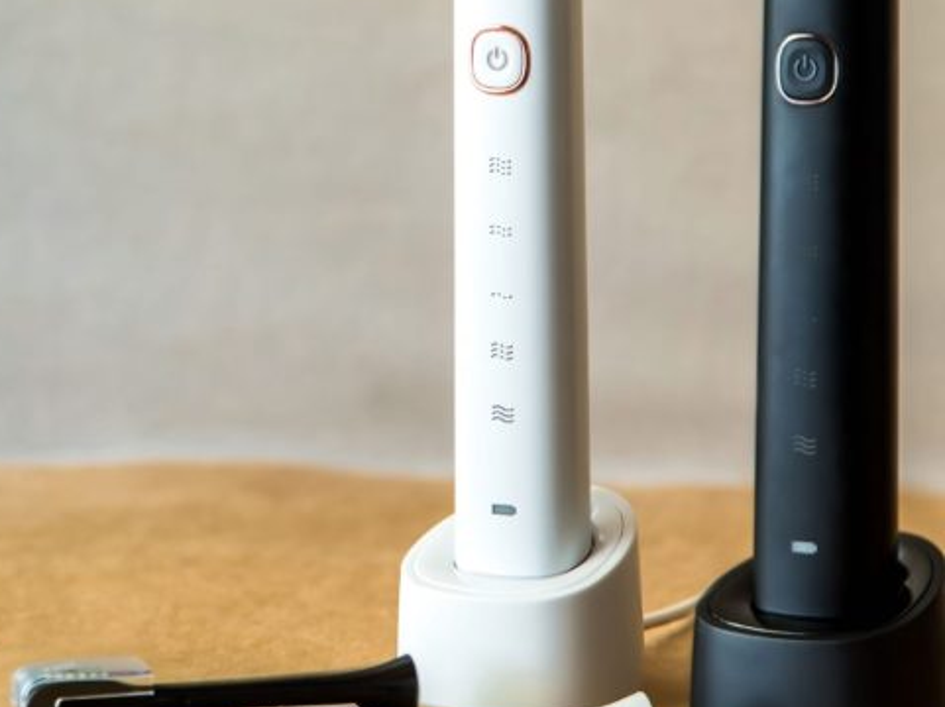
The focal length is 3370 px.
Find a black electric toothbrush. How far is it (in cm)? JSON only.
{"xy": [833, 152], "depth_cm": 67.4}
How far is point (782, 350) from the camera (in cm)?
68.0
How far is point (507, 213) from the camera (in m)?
0.710
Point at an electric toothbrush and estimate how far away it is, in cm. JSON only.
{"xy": [517, 246], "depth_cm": 71.0}
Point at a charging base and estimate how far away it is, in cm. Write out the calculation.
Position in the image: (525, 625)
Edge pixels: (399, 649), (639, 605)
Size in pixels = √((639 - 399)² + (649 - 605)²) = 244 px
Physical size ≈ 5.2 cm
Depth = focal length × physical size / size in pixels = 3370 × 5.2 / 244 = 71.8 cm
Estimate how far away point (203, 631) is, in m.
0.813
